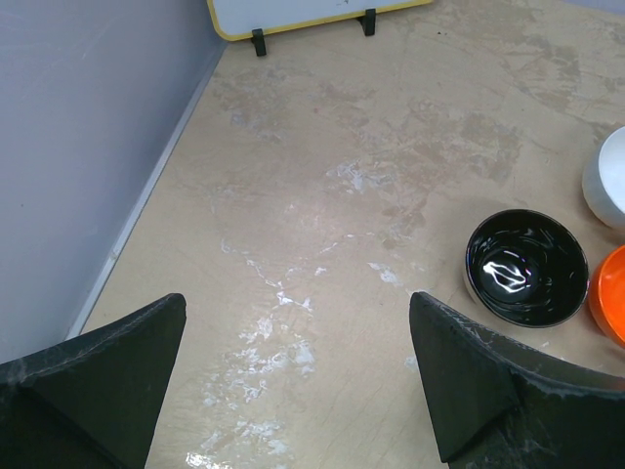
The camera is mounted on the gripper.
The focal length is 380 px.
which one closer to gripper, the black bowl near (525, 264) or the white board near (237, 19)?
The black bowl.
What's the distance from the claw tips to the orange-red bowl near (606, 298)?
Around 0.373 m.
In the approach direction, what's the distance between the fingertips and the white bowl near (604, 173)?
Around 0.210 m.
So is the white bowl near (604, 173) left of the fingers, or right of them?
Right.
